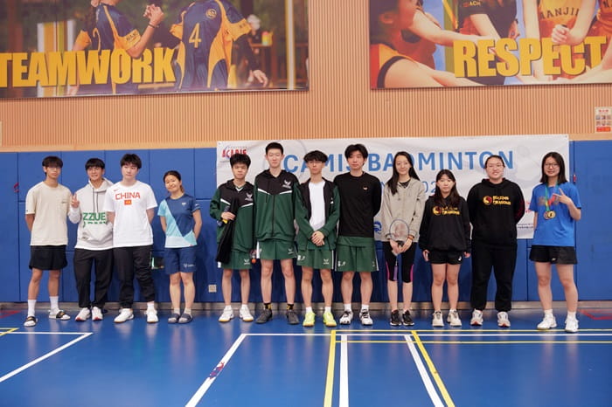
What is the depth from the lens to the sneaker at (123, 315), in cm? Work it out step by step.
Opposite edges: (115, 317), (133, 317)
Physical size across the line of sight ≈ 19.8 cm
Apparent size = 133 - 115 = 18 px
Focal length ≈ 590 px
Distance from the camera = focal length × physical size / apparent size = 590 × 19.8 / 18 = 649.0 cm
